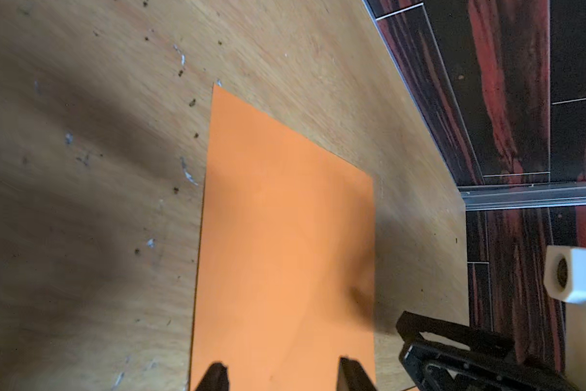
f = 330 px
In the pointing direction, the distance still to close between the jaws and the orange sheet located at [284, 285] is 80 mm.
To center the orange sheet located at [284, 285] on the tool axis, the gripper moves 4 mm to the right and 40 mm down.
